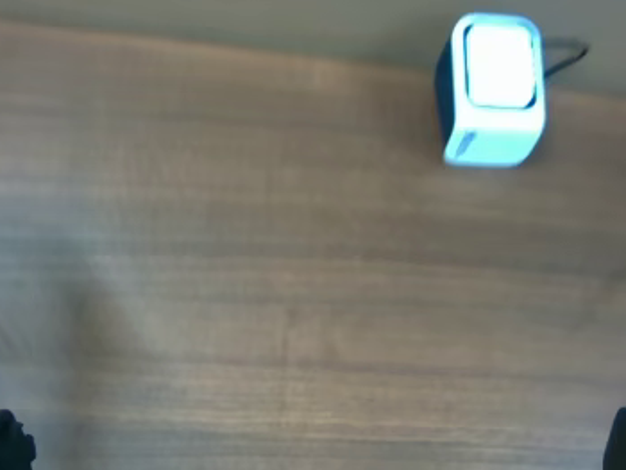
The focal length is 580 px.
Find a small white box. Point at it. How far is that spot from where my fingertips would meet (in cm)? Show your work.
Where the fingertips would meet: pixel (312, 440), depth ≈ 9.5 cm
Small white box: pixel (489, 70), depth ≈ 53.8 cm
Forward = object depth - fingertip depth = 53.8 - 9.5 = 44.3 cm
Right of the fingertips ≈ 16.0 cm
Down from the fingertips ≈ -18.7 cm
Total distance = √(forward² + right² + down²) = √(44.3² + 16.0² + (-18.7)²) = 50.7 cm
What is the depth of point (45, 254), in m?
0.473
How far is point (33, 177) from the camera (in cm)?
50.3
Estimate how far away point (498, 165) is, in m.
0.583
